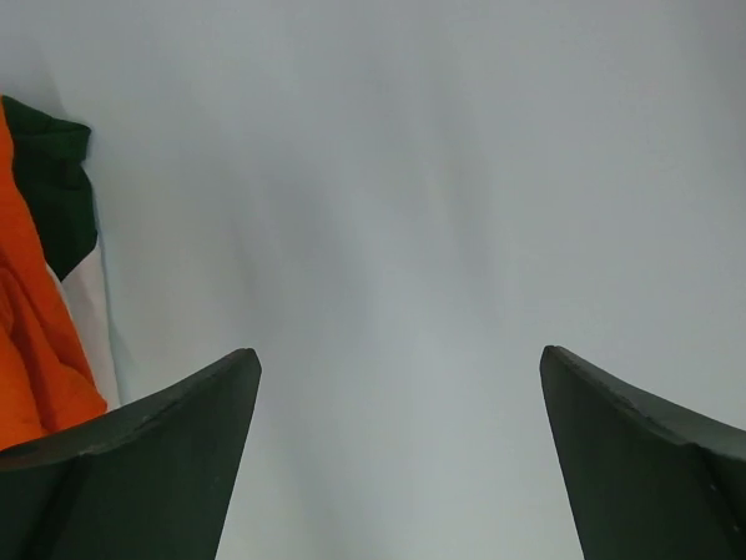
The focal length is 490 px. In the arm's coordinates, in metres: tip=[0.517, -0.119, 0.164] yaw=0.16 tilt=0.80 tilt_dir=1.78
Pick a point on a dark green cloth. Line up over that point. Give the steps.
Dark green cloth: at (51, 146)
Spot straight below the gripper: (412, 312)
Offset right in the image ≈ -0.200 m
Offset up in the image ≈ 0.096 m
Image right, in the arm's axes = (cos(yaw), sin(yaw)) = (cos(0.16), sin(0.16)) = (0.987, 0.159)
Image up, in the arm's axes = (-sin(yaw), cos(yaw)) = (-0.159, 0.987)
Move = offset right * image right + offset up * image up = -0.200 * (0.987, 0.159) + 0.096 * (-0.159, 0.987) = (-0.213, 0.063) m
Goal = tip + move = (0.517, -0.119) + (-0.213, 0.063) = (0.304, -0.056) m
Distance to move = sqrt((-0.213)^2 + 0.063^2) = 0.222 m
Lined up already (within 0.02 m)? 0.222 >= 0.02, so no
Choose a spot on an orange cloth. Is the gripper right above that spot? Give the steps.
Orange cloth: at (48, 393)
Spot straight below the gripper: (412, 312)
Offset right in the image ≈ -0.181 m
Offset up in the image ≈ -0.035 m
Image right, in the arm's axes = (cos(yaw), sin(yaw)) = (cos(0.16), sin(0.16)) = (0.987, 0.159)
Image up, in the arm's axes = (-sin(yaw), cos(yaw)) = (-0.159, 0.987)
Move = offset right * image right + offset up * image up = -0.181 * (0.987, 0.159) + (-0.035) * (-0.159, 0.987) = (-0.173, -0.063) m
Goal = tip + move = (0.517, -0.119) + (-0.173, -0.063) = (0.344, -0.182) m
Distance to move = sqrt((-0.173)^2 + (-0.063)^2) = 0.184 m
Lined up (within 0.02 m)? 0.184 >= 0.02, so no
